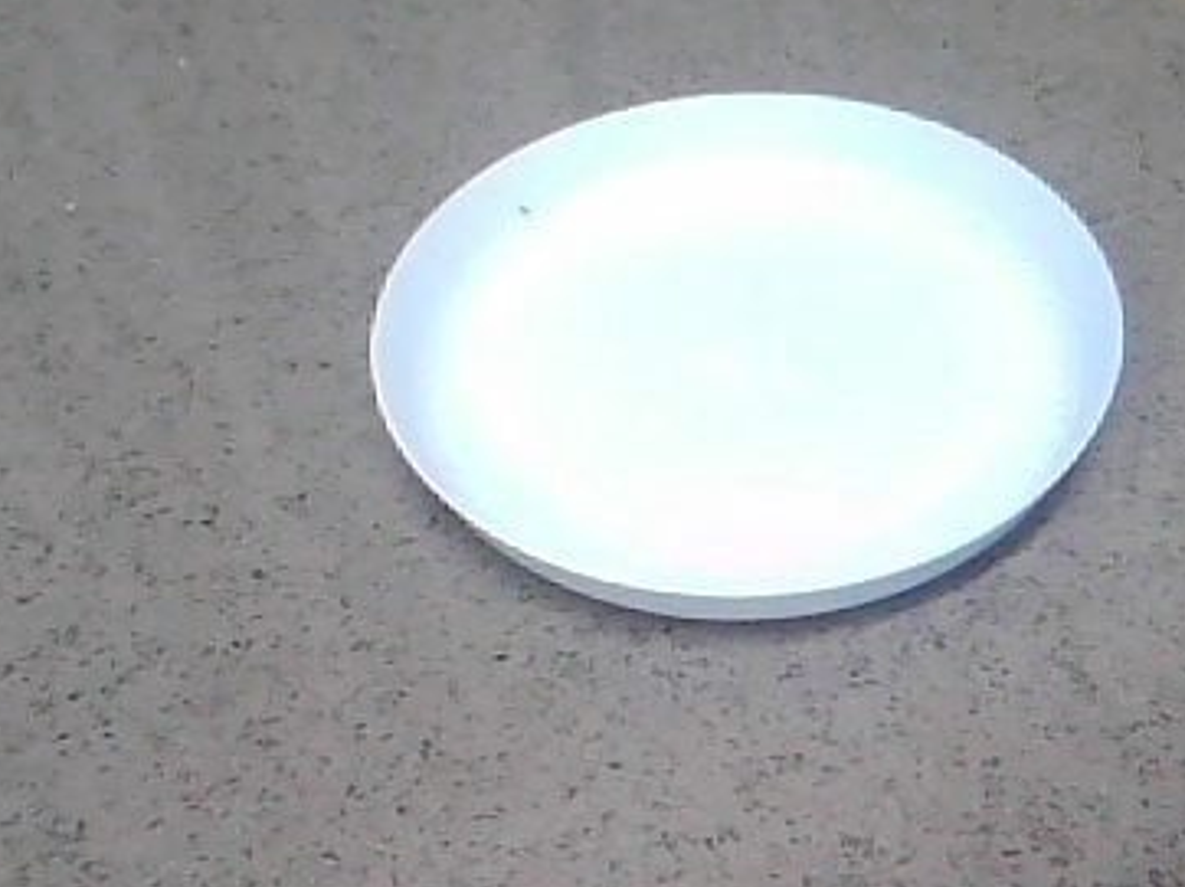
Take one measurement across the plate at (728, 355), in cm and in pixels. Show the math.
True size ≈ 18.1 cm
Edges: (371, 356), (1121, 356)
Apparent size = 1121 - 371 = 750 px
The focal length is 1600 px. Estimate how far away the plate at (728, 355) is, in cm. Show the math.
Depth = focal length · true size / apparent size = 1600 · 18.1 / 750 = 38.6 cm
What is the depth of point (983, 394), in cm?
39.6
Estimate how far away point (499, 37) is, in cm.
50.7
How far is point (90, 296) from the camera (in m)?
0.44
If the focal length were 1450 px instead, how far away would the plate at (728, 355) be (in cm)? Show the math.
Depth = focal length · true size / apparent size = 1450 · 18.1 / 750 = 35.0 cm
